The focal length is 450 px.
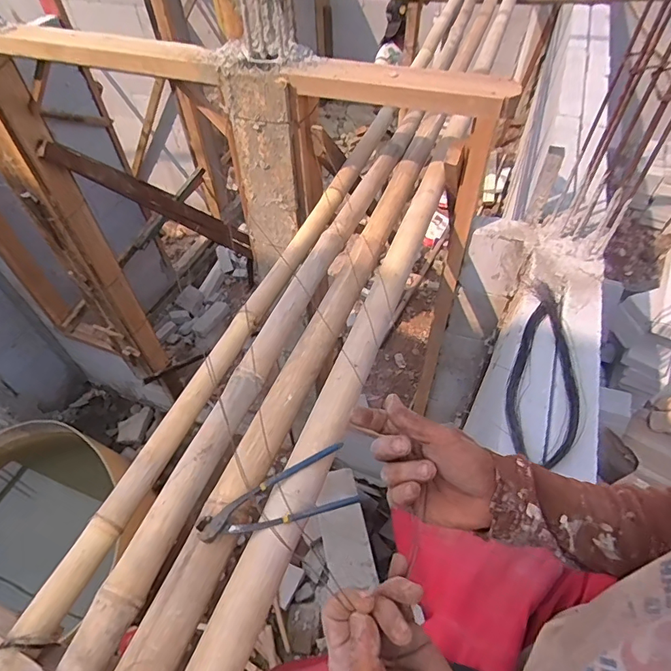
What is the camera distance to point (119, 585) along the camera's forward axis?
1.852ft

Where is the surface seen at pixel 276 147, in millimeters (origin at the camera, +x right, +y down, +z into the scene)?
(-148, -473, 1144)

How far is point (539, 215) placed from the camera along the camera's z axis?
1163mm

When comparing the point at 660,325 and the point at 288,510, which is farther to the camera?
the point at 660,325

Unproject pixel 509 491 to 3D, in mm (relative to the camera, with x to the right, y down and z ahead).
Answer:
(136, 123, 352)

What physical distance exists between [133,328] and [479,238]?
187.9cm

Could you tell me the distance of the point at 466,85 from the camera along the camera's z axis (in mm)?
921

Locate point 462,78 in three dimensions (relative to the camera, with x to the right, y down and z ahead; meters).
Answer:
(0.262, -0.532, 0.942)

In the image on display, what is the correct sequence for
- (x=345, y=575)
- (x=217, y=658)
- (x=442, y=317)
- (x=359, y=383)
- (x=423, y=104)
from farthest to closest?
(x=345, y=575) > (x=442, y=317) > (x=423, y=104) > (x=359, y=383) > (x=217, y=658)

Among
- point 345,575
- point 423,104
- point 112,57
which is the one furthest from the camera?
point 345,575

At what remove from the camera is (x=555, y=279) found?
3.366 feet

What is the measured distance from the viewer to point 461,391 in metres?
1.710

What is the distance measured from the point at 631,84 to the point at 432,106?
0.365m

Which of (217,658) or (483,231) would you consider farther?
(483,231)

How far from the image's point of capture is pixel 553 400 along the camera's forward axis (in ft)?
2.628

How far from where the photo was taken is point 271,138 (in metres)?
1.124

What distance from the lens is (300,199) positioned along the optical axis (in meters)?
1.252

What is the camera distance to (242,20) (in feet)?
3.430

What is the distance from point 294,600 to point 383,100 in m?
2.469

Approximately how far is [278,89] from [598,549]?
105.0 cm

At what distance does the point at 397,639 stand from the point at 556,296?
87.4 centimetres

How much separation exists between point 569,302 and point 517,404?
1.031ft

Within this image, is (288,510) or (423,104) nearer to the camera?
(288,510)
